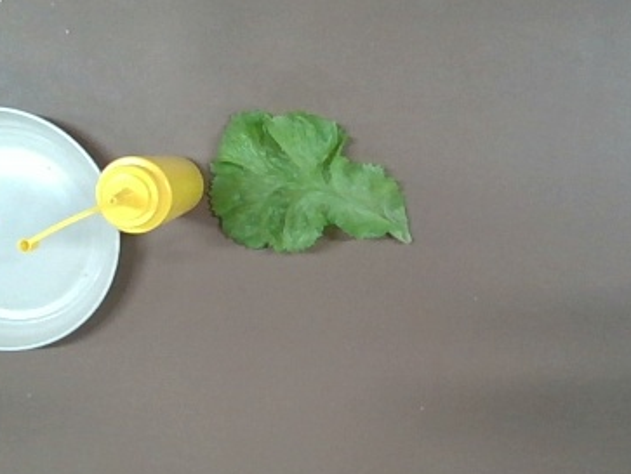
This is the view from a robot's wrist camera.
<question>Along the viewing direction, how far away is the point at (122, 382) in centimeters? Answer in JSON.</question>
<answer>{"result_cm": 57.7}</answer>
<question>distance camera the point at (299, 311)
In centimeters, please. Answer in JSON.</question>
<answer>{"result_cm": 56.7}</answer>
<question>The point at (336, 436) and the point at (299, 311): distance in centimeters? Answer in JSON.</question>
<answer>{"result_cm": 11.6}</answer>
